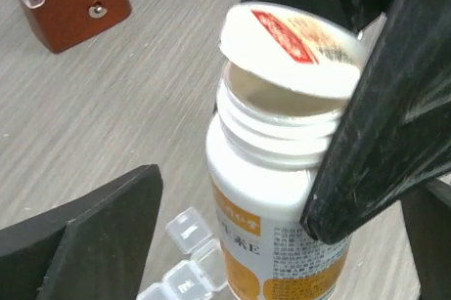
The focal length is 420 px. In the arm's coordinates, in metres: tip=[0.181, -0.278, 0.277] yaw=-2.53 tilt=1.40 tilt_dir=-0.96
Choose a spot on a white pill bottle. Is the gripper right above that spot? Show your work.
White pill bottle: at (296, 58)
Spot straight below the gripper: (277, 175)
Gap right in the image ~ 0.004 m
Gap up in the image ~ 0.002 m
Image right, in the arm's axes = (cos(yaw), sin(yaw)) = (cos(-2.53), sin(-2.53)) = (-0.819, -0.574)
Image up, in the arm's axes = (-sin(yaw), cos(yaw)) = (0.574, -0.819)
Move = gap right * image right + gap up * image up = 0.004 * (-0.819, -0.574) + 0.002 * (0.574, -0.819) = (-0.002, -0.004) m
Goal = tip + move = (0.181, -0.278) + (-0.002, -0.004) = (0.179, -0.282) m
Distance to move = sqrt((-0.002)**2 + (-0.004)**2) = 0.004 m
Lined up (within 0.02 m)? 0.004 < 0.02, so yes
